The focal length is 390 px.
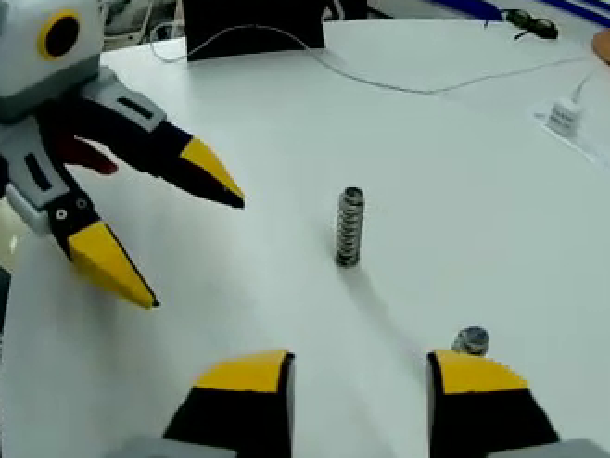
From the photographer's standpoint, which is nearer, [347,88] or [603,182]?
[603,182]

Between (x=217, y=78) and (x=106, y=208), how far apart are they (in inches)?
10.91

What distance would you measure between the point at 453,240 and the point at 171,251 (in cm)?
20.3

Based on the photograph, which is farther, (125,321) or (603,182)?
(603,182)

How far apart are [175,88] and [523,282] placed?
462 millimetres

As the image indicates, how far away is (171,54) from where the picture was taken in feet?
1.896

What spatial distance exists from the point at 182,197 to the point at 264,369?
23.6 cm

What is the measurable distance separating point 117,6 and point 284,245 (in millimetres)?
2463

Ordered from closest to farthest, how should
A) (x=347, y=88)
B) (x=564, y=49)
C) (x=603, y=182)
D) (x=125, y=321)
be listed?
(x=125, y=321) < (x=603, y=182) < (x=347, y=88) < (x=564, y=49)

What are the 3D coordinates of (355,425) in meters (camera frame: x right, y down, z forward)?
(0.022, 0.100, 0.179)

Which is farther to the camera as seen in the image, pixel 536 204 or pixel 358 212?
pixel 536 204

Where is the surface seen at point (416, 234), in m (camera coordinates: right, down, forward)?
(0.081, 0.005, 0.277)

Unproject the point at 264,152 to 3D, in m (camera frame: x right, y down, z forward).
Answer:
(-0.039, -0.070, 0.357)

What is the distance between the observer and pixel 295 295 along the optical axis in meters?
0.241

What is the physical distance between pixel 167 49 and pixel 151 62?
0.212 ft

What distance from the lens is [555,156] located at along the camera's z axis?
0.356 m

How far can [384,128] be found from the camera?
15.46 inches

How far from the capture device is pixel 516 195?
309mm

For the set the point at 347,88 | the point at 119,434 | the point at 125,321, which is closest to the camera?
the point at 119,434

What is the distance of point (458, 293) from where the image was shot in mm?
237

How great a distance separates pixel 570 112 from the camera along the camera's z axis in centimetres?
36.2

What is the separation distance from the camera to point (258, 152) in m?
0.357

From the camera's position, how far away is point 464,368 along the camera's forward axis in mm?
92
